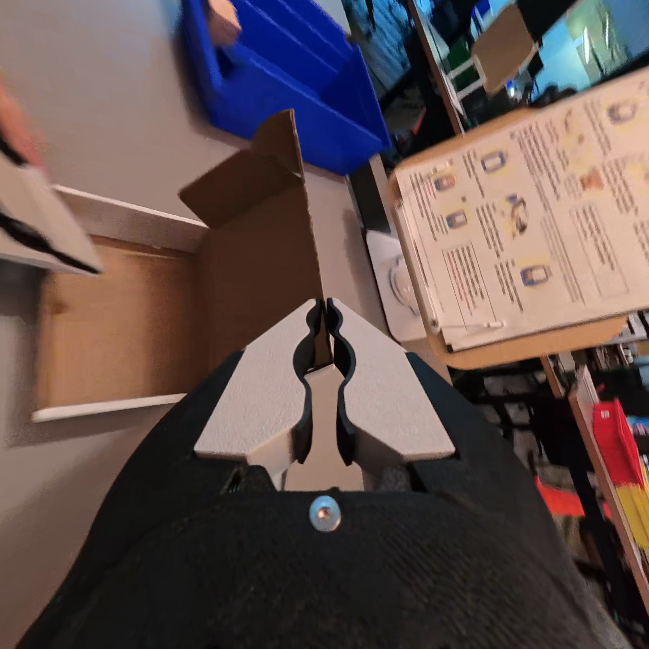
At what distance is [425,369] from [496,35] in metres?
2.188

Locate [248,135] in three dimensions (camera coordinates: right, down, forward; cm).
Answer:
(-10.7, -26.6, 38.2)

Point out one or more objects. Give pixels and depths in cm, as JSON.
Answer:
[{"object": "blue bin", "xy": [281, 84], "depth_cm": 31.2}, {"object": "box tray", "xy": [116, 323], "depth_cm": 23.1}, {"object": "printed instruction sheet", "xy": [526, 217], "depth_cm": 37.4}, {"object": "lid", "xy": [260, 245], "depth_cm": 20.2}]

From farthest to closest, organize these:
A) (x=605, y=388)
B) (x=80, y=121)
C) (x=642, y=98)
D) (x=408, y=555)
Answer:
1. (x=605, y=388)
2. (x=642, y=98)
3. (x=80, y=121)
4. (x=408, y=555)

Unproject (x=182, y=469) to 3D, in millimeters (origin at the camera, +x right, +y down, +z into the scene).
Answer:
(-32, 32, 60)

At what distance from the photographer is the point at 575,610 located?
4.2 cm

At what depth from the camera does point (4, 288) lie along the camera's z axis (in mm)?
193

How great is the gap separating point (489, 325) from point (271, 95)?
404mm

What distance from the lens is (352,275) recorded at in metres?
0.471

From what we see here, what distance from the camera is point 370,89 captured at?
48.4 cm

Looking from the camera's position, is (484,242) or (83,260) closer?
(83,260)

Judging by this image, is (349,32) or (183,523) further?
(349,32)

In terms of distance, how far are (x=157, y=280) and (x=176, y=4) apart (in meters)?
0.409

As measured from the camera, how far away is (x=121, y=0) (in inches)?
12.45

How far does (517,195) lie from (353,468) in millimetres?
435

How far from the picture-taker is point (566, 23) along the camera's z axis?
184.06 inches

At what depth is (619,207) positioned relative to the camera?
34.6 cm

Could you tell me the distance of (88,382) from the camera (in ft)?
0.687
